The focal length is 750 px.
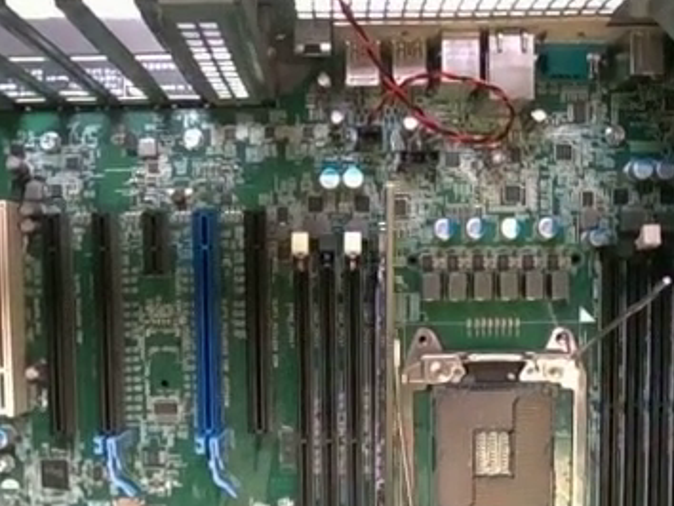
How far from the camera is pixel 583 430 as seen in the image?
30.4cm

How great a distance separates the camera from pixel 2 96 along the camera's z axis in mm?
292

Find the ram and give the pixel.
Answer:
(395, 408)

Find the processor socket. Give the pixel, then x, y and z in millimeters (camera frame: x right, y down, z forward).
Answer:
(492, 444), at (64, 79, 303)

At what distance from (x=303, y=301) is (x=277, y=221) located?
0.03 meters

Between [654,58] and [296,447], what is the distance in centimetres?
20.4

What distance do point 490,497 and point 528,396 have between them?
4.5 centimetres

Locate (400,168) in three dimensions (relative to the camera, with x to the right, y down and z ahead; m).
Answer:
(0.026, -0.033, 0.310)

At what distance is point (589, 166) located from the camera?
12.26 inches

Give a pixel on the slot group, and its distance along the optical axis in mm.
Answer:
[330,408], 302 mm

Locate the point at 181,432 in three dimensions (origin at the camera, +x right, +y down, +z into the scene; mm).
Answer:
(-65, 75, 304)

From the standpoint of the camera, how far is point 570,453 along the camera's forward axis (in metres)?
0.30

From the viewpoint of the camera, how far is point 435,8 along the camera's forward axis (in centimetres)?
26.6

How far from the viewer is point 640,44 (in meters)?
0.29

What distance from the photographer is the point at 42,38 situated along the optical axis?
232 millimetres

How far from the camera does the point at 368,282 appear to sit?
12.01 inches

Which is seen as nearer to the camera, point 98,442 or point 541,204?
point 98,442

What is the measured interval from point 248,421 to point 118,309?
0.07 m
